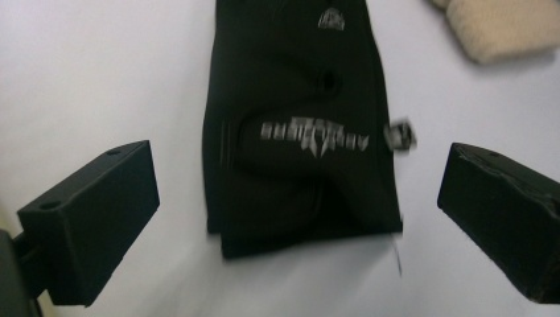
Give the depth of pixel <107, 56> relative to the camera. about 19.0 cm
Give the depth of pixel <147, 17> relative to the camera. about 20.5 cm
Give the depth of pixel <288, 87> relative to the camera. about 15.0 cm
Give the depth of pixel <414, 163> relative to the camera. about 17.5 cm
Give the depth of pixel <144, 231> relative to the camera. about 14.9 cm
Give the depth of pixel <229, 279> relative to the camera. about 14.3 cm
